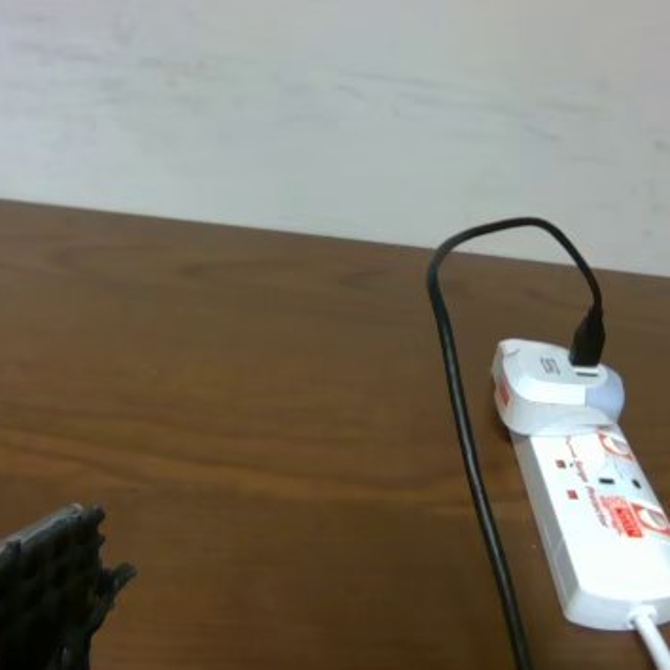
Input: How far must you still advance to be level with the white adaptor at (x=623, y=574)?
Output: 0.134 m.
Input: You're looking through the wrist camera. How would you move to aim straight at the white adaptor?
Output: 0.102 m right, then 0.138 m down.
